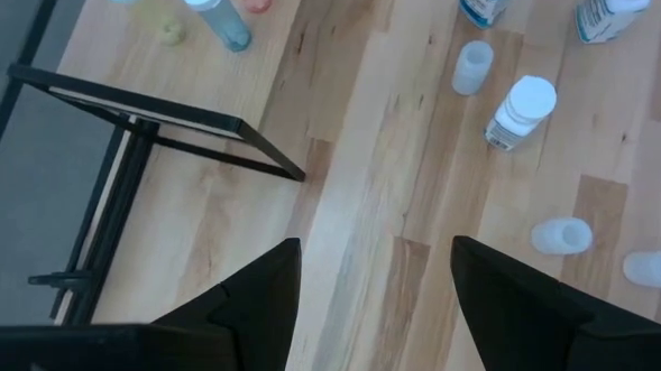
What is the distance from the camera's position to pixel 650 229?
0.352m

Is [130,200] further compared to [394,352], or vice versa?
[130,200]

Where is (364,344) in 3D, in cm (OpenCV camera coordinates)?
(3.6, 16.9, 38.2)

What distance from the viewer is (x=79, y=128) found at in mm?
1473

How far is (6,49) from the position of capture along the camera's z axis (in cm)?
165.8

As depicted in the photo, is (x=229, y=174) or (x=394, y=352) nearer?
(x=394, y=352)

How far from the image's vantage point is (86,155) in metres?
1.442

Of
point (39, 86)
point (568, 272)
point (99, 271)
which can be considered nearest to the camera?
point (39, 86)

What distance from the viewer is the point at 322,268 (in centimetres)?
40.3

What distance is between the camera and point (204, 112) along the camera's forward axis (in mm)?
256

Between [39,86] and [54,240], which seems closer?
[39,86]

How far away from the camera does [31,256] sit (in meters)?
1.406

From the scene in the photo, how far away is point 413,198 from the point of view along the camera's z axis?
399mm

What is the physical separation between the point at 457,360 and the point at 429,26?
1.236 ft

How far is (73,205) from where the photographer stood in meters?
1.414

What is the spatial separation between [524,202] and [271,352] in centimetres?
37.2

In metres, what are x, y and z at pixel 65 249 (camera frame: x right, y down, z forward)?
(-0.999, 0.242, 1.388)

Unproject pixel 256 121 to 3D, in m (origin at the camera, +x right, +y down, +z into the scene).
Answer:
(-0.057, -0.049, 0.285)

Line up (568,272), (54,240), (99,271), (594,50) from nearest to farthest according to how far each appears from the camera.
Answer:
1. (568,272)
2. (594,50)
3. (99,271)
4. (54,240)

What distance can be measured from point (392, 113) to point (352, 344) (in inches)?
10.24

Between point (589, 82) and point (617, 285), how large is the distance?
21.7cm

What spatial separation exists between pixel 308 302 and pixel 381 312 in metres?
0.080

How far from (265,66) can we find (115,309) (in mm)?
351
